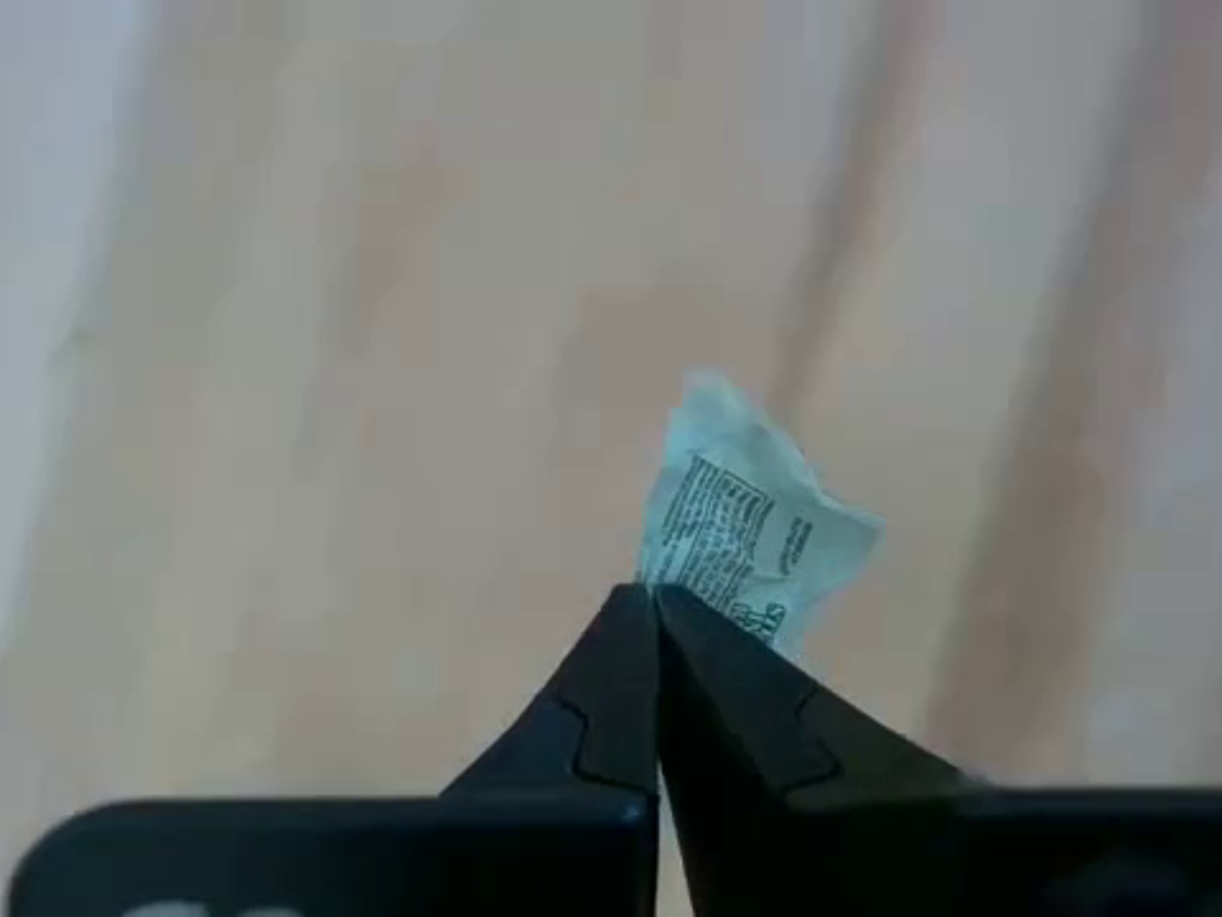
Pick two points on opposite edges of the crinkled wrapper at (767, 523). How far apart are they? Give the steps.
Physical size ≈ 3.1 cm
Edges: (660, 469), (858, 570)
Apparent size = sqrt((858 - 660)^2 + (570 - 469)^2) = 222 px
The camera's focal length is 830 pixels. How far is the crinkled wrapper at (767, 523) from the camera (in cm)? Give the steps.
Distance = focal length * physical size / apparent size = 830 * 3.1 / 222 = 11.6 cm
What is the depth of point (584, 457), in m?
0.18
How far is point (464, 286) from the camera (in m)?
0.19
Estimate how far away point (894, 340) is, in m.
0.17
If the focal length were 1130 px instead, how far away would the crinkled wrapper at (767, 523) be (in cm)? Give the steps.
Distance = focal length * physical size / apparent size = 1130 * 3.1 / 222 = 15.8 cm
